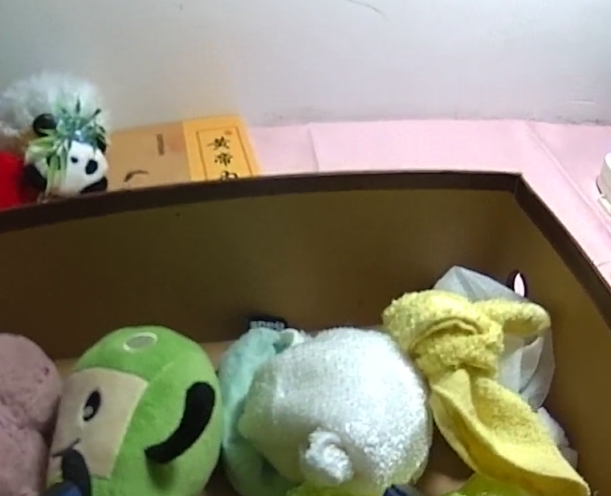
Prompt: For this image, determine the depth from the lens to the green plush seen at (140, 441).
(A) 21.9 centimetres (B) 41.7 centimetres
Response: (A) 21.9 centimetres

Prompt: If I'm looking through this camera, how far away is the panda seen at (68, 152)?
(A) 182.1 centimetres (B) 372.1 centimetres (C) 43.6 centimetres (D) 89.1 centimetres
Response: (C) 43.6 centimetres

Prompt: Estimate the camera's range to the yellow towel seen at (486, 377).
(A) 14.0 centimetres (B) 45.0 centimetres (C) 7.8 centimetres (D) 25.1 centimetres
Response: (D) 25.1 centimetres

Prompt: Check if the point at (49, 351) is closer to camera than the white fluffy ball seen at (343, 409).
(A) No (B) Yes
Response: (A) No

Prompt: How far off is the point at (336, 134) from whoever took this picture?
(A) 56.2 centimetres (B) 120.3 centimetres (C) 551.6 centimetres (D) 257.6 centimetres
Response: (A) 56.2 centimetres

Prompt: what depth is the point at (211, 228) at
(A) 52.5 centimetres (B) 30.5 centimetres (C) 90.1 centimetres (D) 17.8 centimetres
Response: (B) 30.5 centimetres

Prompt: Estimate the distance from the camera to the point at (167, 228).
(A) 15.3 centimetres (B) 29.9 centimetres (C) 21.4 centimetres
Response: (B) 29.9 centimetres

